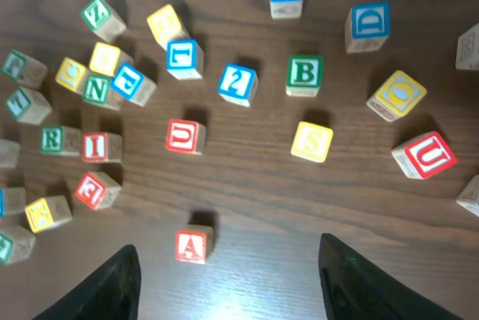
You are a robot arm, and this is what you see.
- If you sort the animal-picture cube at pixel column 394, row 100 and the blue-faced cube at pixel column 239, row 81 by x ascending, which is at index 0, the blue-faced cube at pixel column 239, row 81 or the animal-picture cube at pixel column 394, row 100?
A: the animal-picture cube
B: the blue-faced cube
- B
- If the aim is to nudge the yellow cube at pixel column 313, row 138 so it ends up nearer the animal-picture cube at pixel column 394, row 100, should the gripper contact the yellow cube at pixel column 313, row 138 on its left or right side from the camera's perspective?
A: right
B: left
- B
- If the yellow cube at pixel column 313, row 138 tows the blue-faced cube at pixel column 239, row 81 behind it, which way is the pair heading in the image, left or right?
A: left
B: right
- B
